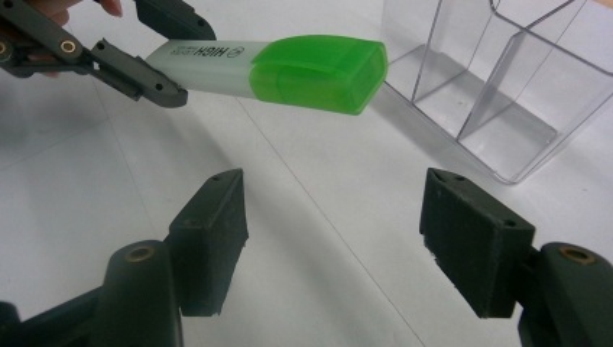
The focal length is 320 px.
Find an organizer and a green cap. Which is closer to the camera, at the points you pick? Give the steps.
Organizer: pixel (500, 64), depth: about 14.6 cm
Green cap: pixel (315, 71), depth: about 9.2 cm
Compare the depths: 9.2 < 14.6
Closer: green cap
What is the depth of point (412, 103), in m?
0.224
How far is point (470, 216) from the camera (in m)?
0.074
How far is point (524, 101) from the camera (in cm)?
15.4
